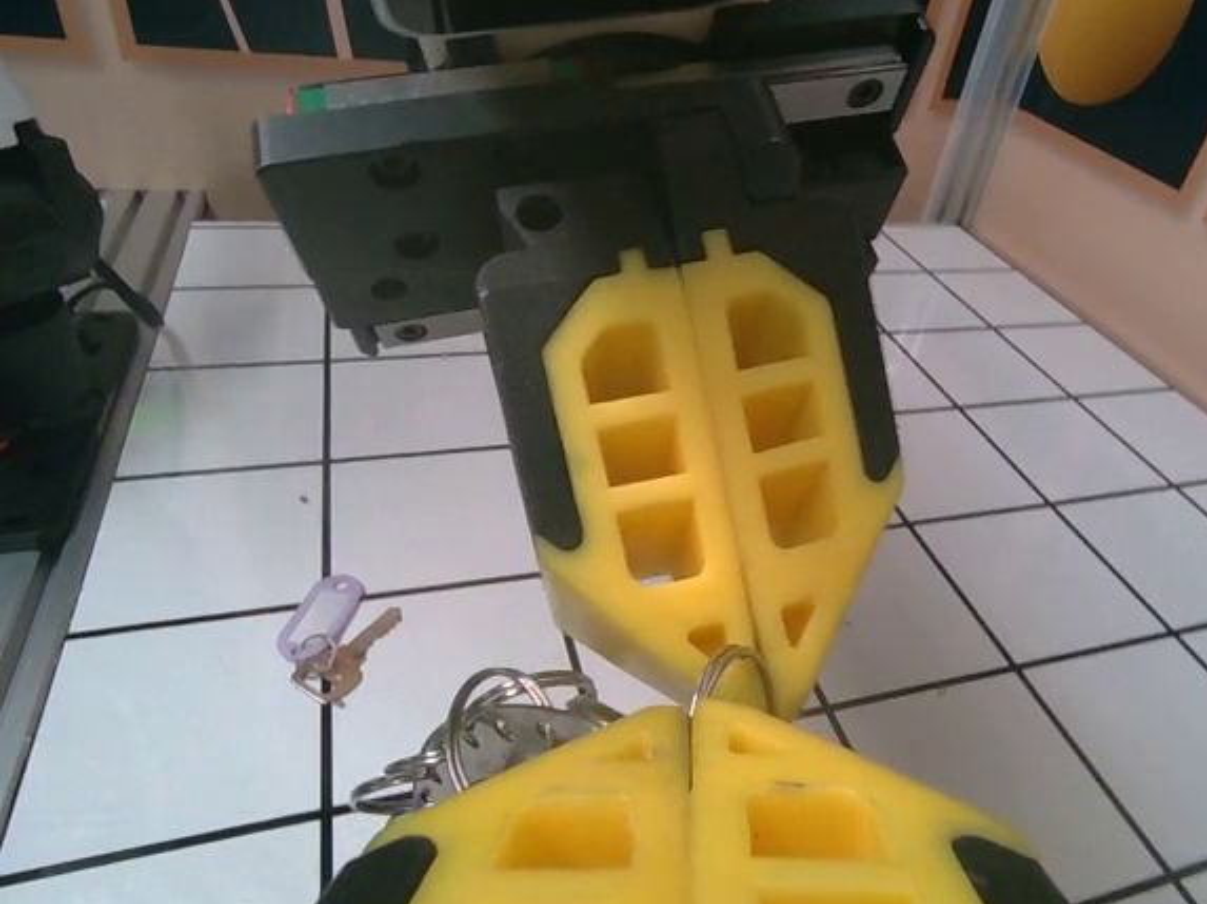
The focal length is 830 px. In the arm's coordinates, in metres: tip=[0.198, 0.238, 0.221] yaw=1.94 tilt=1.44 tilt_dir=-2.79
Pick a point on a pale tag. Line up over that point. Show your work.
Pale tag: at (321, 616)
Spot straight below the gripper: below the image
Error right in the image: about -0.125 m
Error up in the image: about 0.195 m
Image right, in the arm's axes = (cos(yaw), sin(yaw)) = (cos(1.94), sin(1.94)) = (-0.361, 0.933)
Image up, in the arm's axes = (-sin(yaw), cos(yaw)) = (-0.933, -0.361)
Move = error right * image right + error up * image up = -0.125 * (-0.361, 0.933) + 0.195 * (-0.933, -0.361) = (-0.137, -0.187) m
New position = tip + move = (0.198, 0.238) + (-0.137, -0.187) = (0.061, 0.051) m
Length of the move = sqrt((-0.137)^2 + (-0.187)^2) = 0.232 m
Lined up already (within 0.02 m)? 0.232 >= 0.02, so no
